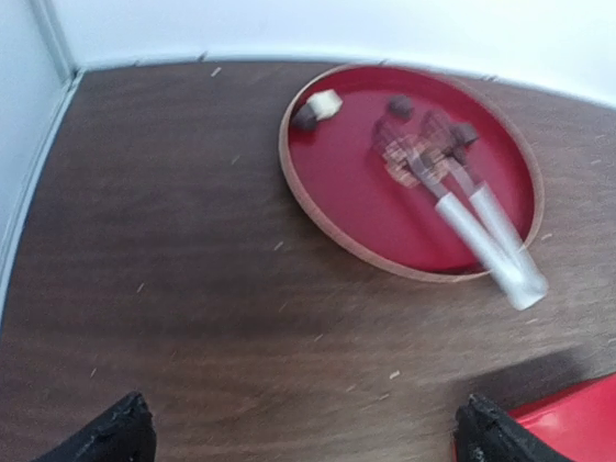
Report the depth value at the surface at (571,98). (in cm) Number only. 54.2
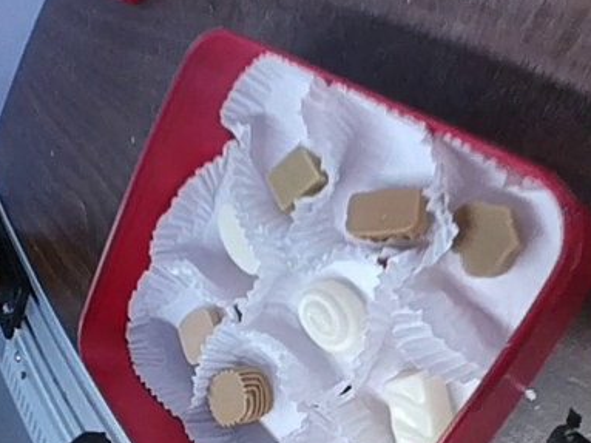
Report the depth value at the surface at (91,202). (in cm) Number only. 38.2
